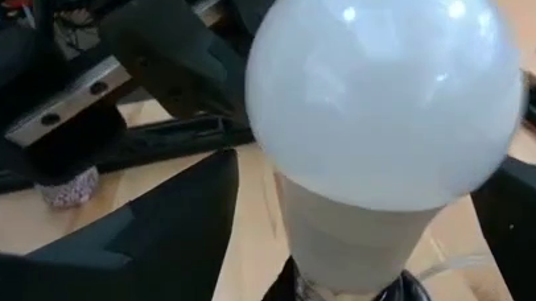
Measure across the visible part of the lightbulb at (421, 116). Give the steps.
Actual size ≈ 4.8 cm
Opposite edges: (269, 158), (524, 89)
Size in pixels = √((524 - 269)² + (158 - 89)²) = 264 px
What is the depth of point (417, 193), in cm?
7.2
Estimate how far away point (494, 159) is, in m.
0.08
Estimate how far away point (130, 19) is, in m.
0.14
